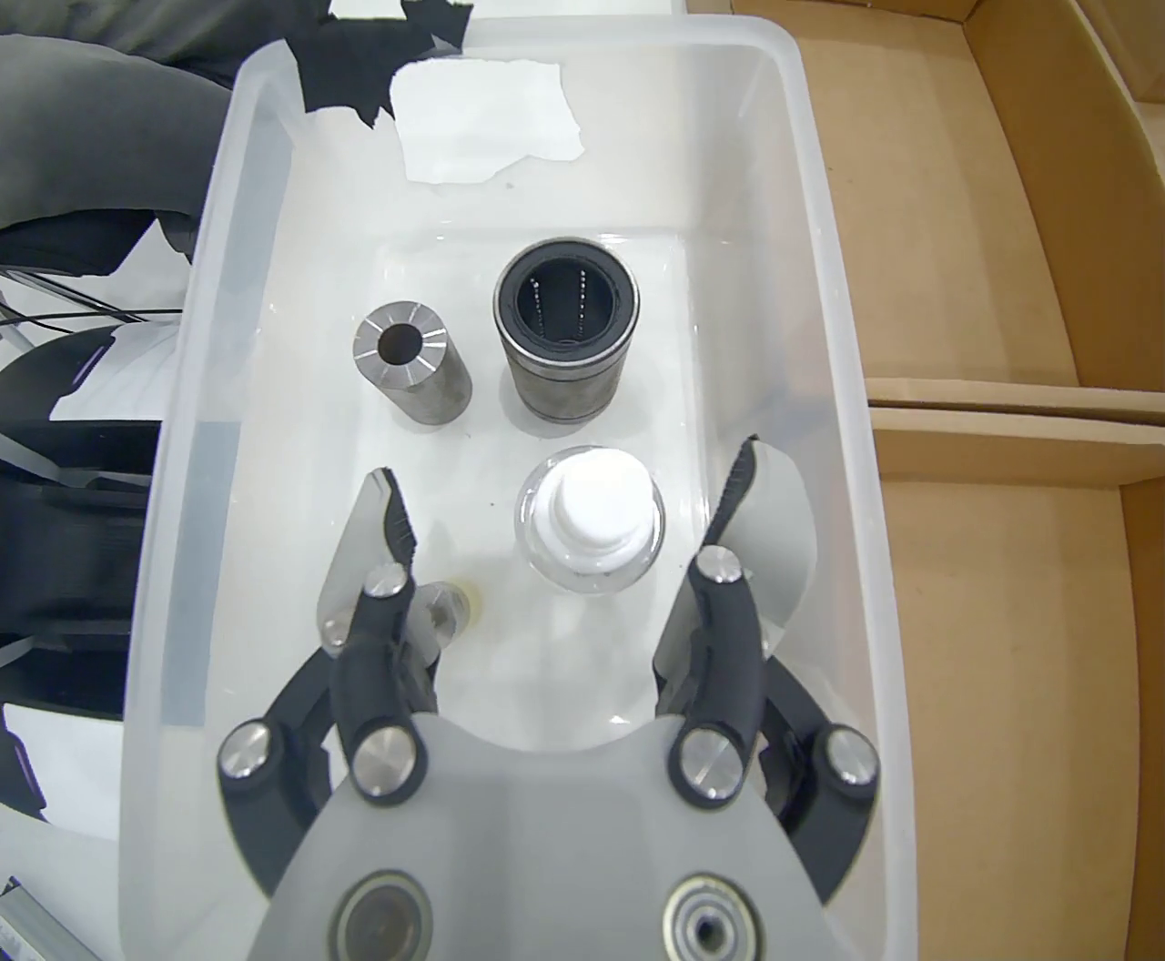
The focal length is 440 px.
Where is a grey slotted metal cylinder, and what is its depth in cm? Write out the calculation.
Position in the image: (402, 348)
Edges: (369, 314), (464, 409)
Apparent size = √((464 − 369)² + (409 − 314)²) = 134 px
True size ≈ 5.7 cm
Depth = focal length × true size / apparent size = 440 × 5.7 / 134 = 18.7 cm
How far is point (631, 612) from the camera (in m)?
0.199
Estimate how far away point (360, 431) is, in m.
0.215
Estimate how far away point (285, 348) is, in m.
0.171
